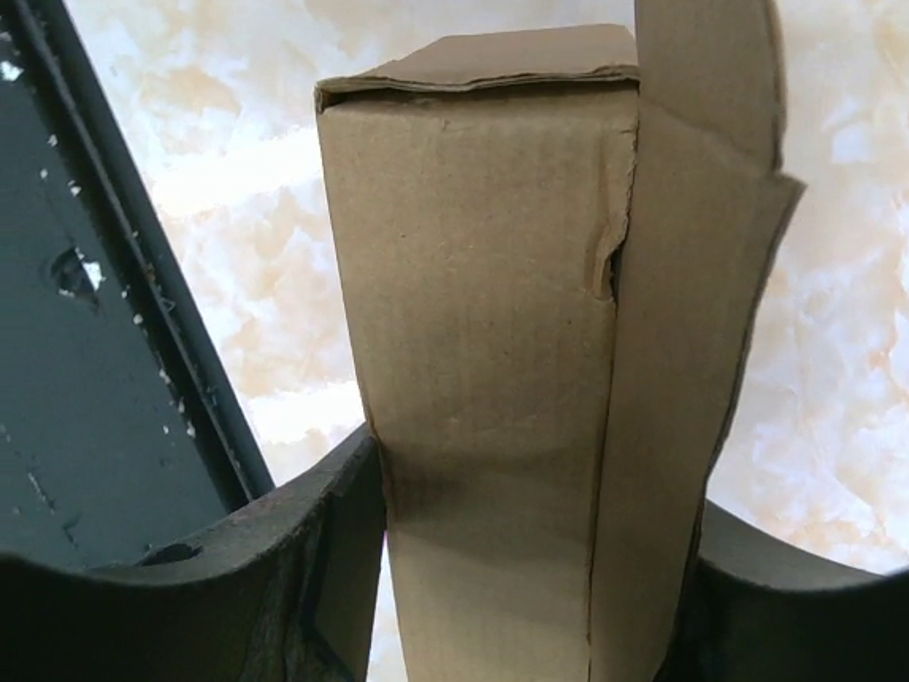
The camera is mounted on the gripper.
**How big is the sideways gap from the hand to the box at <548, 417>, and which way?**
It comes to 1.1cm to the right.

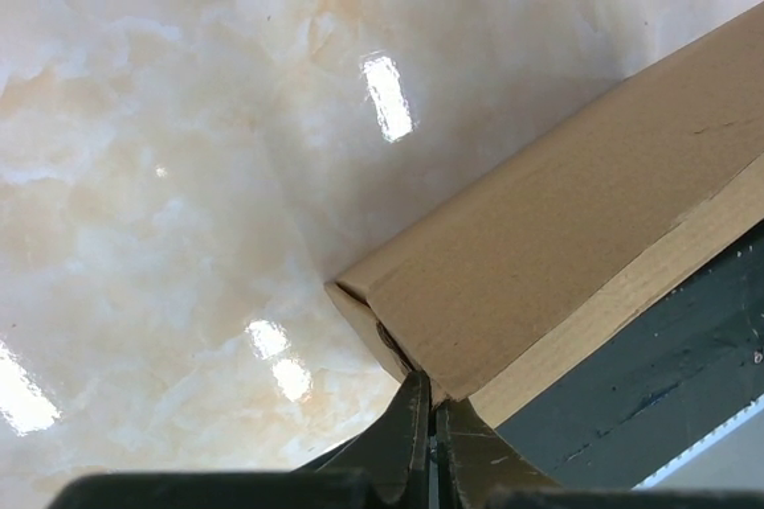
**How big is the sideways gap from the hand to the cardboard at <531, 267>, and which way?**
It comes to 2.7cm to the right.

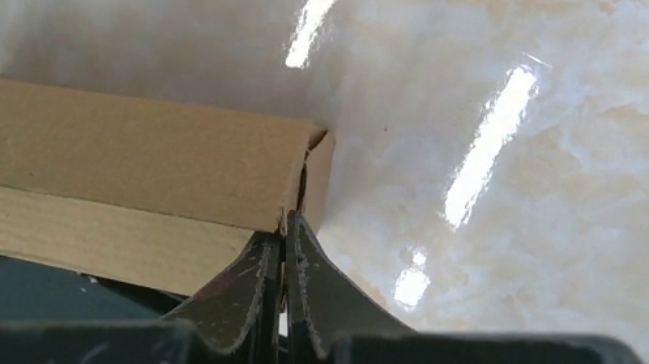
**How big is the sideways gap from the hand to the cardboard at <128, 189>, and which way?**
It comes to 4.3cm to the left.

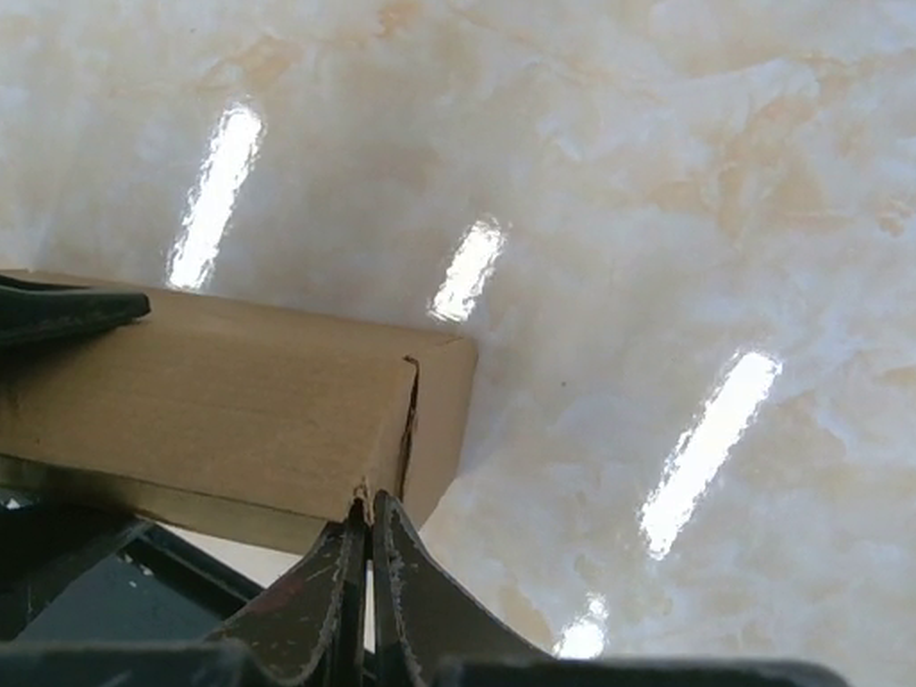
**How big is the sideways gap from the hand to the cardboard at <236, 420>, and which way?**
It comes to 2.8cm to the left.

